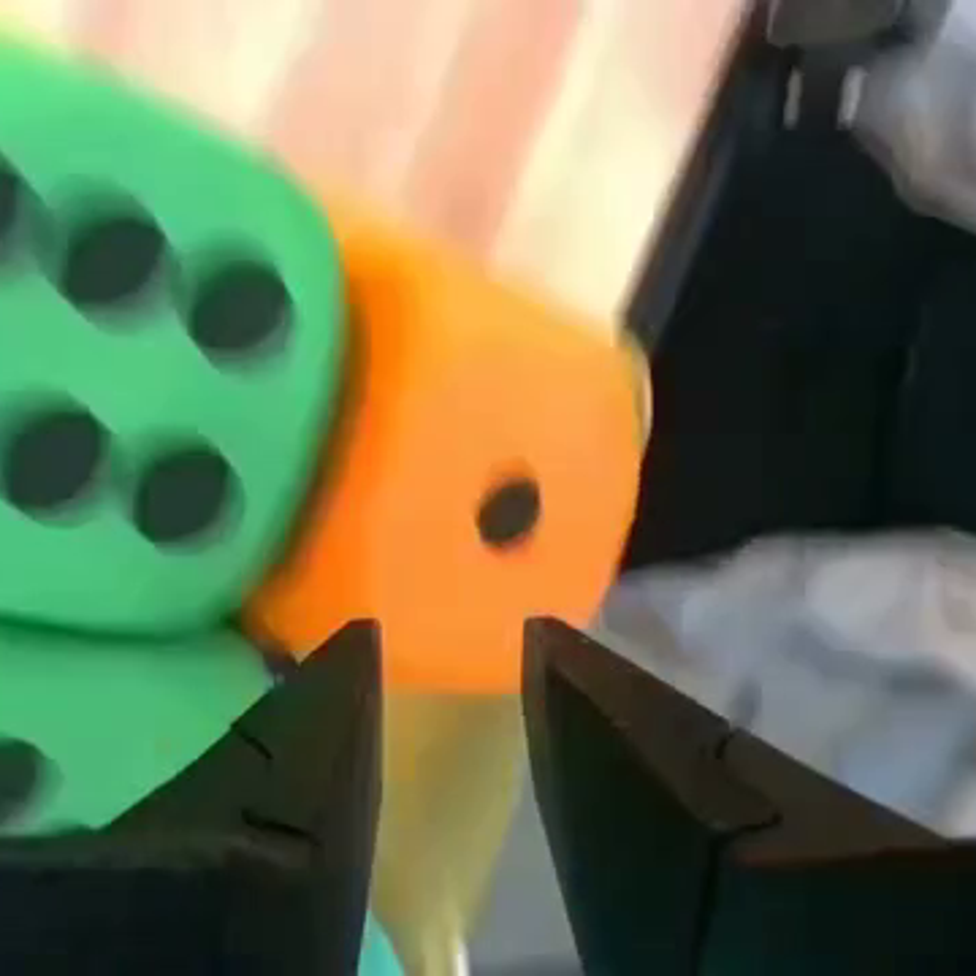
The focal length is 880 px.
Q: Does nudging the green die @ column 33, row 367 toward the right edge of the picture mean closing in on the orange-red die @ column 454, row 516 sideways?
A: yes
Q: After a quarter turn to the left, which edge would the green die @ column 33, row 367 be closer to, the bottom or top?
A: bottom
